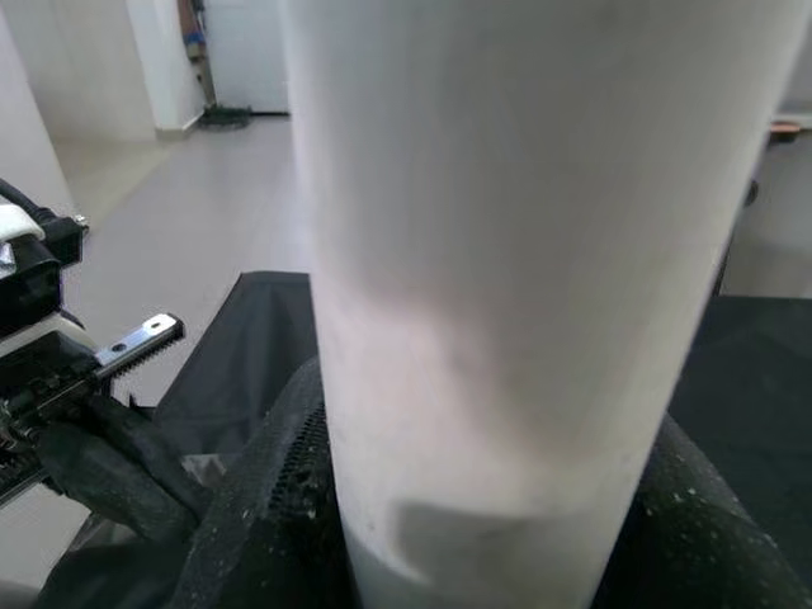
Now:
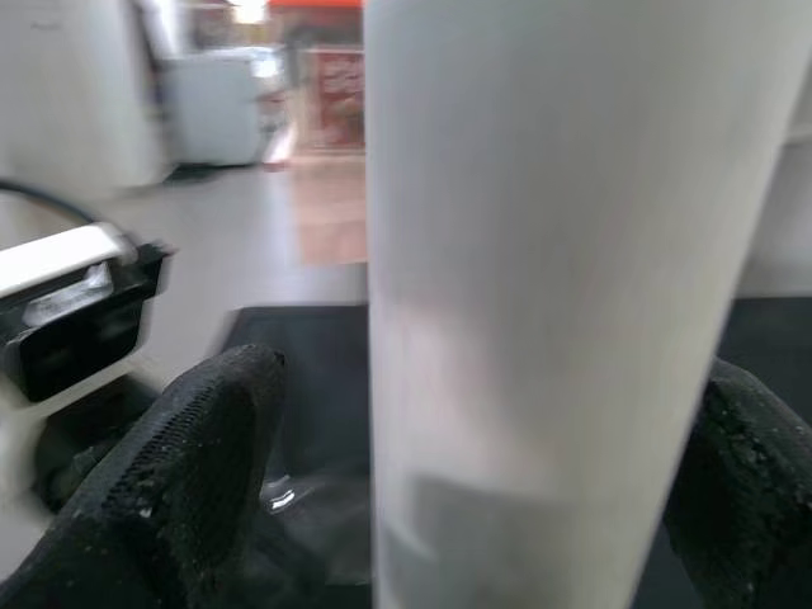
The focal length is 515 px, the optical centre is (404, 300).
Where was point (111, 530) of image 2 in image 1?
on the gripper
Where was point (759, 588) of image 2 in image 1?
on the gripper
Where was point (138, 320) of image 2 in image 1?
moved
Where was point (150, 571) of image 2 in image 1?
on the gripper
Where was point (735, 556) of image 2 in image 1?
on the gripper
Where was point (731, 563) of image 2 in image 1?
on the gripper
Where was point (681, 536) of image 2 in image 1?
on the gripper
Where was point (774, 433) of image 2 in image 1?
on the gripper
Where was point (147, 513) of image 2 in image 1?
on the gripper
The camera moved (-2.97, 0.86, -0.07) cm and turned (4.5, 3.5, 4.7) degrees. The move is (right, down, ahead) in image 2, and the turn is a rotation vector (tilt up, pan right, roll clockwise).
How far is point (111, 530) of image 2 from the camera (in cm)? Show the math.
In image 1: it moves with the camera, so can't triangulate
Depth by eye ≈ 5.7 cm
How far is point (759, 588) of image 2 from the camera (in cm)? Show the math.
In image 1: it moves with the camera, so can't triangulate
Depth by eye ≈ 6.3 cm
